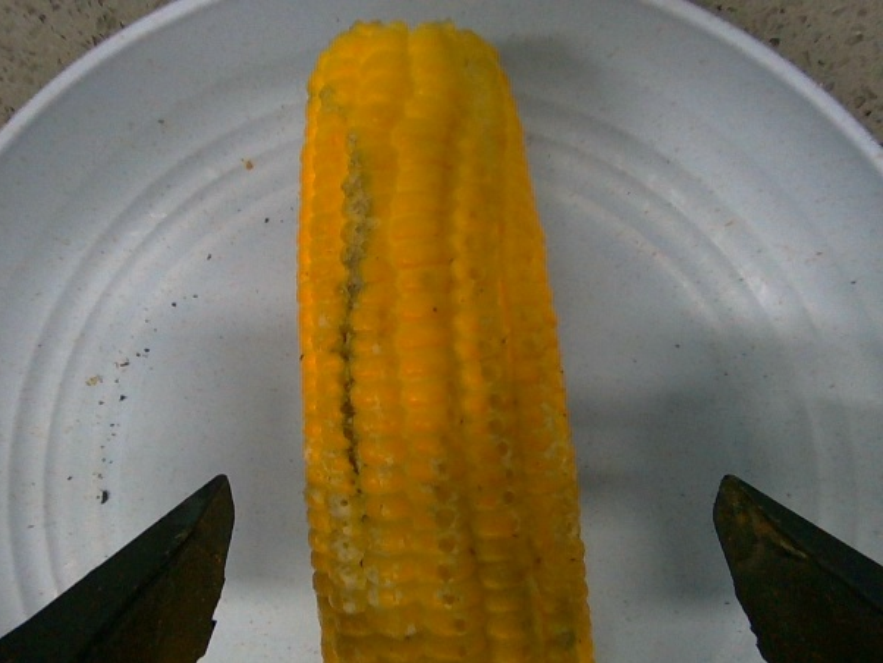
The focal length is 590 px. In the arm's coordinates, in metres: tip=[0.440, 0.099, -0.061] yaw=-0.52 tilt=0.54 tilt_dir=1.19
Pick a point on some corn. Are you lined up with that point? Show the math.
Corn: pixel (445, 512)
Spot straight below the gripper: (460, 489)
Gap right in the image ≈ -0.002 m
Gap up in the image ≈ 0.000 m
Image right, in the arm's axes = (cos(yaw), sin(yaw)) = (cos(-0.52), sin(-0.52)) = (0.868, -0.497)
Image up, in the arm's axes = (-sin(yaw), cos(yaw)) = (0.497, 0.868)
Move = gap right · image right + gap up · image up = -0.002 · (0.868, -0.497) + 0.000 · (0.497, 0.868) = (-0.002, 0.001) m
Goal = tip + move = (0.440, 0.099) + (-0.002, 0.001) = (0.438, 0.100) m
Distance to move = √((-0.002)² + 0.001²) = 0.002 m
Lined up (within 0.02 m)? 0.002 < 0.02, so yes
